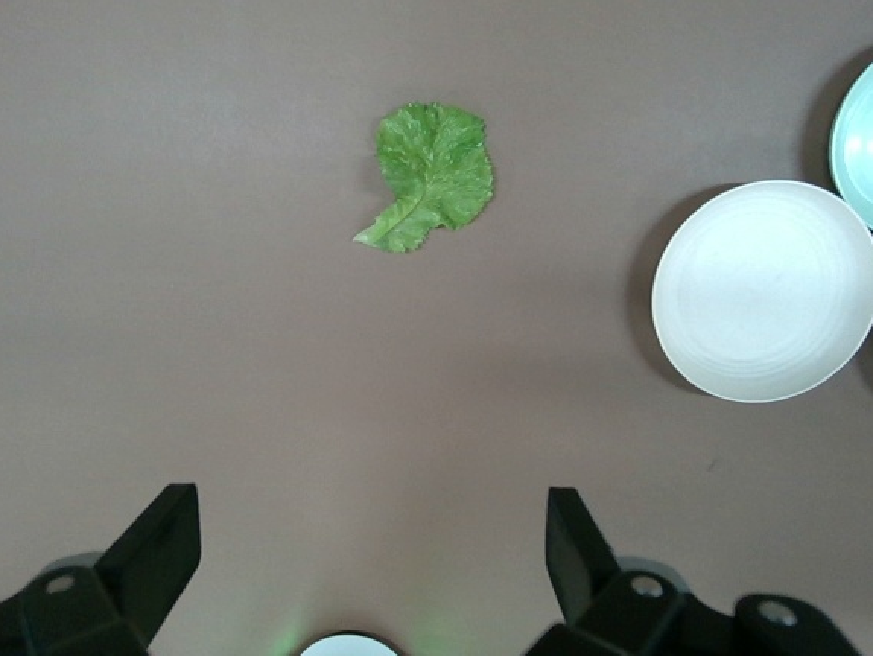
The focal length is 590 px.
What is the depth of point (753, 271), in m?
0.596
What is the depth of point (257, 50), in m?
0.579
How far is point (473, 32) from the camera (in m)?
0.571
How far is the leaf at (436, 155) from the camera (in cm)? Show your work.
Physical size ~ 14.1 cm
Edge pixels: (417, 246), (447, 106)
Apparent size = sqrt((447 - 417)**2 + (246 - 106)**2) = 143 px
Depth = focal length * physical size / apparent size = 590 * 14.1 / 143 = 58.2 cm
